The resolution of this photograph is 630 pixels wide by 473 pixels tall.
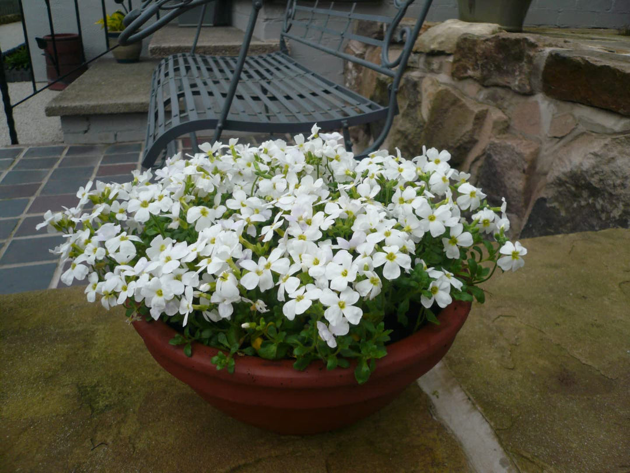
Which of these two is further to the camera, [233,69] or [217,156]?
[233,69]

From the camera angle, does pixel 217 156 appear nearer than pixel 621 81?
Yes

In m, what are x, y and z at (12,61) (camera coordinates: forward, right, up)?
(5.14, -3.13, 1.81)

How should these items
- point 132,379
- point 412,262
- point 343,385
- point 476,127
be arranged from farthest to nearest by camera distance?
point 476,127 → point 132,379 → point 412,262 → point 343,385

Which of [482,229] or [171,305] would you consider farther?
[482,229]

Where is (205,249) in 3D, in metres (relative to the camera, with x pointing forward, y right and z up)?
(0.74, -0.16, -0.02)

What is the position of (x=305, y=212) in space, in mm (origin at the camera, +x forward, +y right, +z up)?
(788, -14, 37)

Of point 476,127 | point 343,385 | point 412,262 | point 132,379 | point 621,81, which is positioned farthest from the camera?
point 476,127

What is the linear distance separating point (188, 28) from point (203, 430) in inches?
149

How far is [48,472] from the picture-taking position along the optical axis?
0.84 m

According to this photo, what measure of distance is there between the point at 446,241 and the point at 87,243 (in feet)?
2.00

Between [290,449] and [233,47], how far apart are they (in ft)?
9.78

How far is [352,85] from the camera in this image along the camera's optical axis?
10.6ft

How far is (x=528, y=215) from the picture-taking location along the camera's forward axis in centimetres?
196

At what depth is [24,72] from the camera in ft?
16.7

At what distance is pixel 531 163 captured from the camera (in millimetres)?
1941

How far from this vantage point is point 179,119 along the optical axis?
1537 mm

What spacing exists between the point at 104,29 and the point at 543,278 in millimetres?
4279

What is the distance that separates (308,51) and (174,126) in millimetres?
1994

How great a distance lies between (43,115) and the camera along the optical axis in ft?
11.7

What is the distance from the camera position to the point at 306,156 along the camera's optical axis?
3.25ft

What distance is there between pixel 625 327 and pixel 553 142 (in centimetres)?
89

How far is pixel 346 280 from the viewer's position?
0.67m
